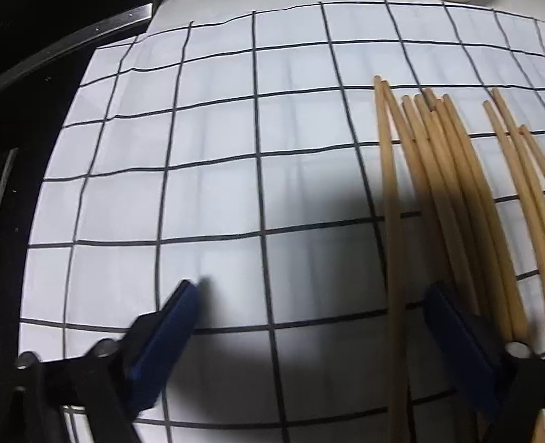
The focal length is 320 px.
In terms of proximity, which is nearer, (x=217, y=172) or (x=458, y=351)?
(x=458, y=351)

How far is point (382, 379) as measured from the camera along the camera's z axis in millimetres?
102

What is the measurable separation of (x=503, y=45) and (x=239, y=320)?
248 mm

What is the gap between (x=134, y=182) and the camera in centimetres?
14.7

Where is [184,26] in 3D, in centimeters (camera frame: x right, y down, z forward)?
(-6.7, -13.7, 18.9)

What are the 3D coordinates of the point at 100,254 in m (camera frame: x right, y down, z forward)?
(-0.081, 0.016, 0.132)

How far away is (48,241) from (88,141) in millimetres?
61

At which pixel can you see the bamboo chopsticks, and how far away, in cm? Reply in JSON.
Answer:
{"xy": [463, 214], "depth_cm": 12.0}

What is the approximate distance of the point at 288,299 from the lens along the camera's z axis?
4.71 inches

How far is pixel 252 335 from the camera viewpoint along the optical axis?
116mm

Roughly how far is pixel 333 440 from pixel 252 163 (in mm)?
123

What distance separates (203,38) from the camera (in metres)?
0.18

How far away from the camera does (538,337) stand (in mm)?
94

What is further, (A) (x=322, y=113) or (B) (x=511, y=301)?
(A) (x=322, y=113)

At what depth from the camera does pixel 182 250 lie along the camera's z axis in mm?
132

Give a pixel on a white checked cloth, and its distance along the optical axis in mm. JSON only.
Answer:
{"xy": [220, 142], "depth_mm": 152}

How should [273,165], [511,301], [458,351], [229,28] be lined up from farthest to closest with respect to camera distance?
[229,28] > [273,165] > [511,301] > [458,351]

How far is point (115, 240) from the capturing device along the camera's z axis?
0.14 metres

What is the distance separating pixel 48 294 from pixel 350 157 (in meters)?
0.16
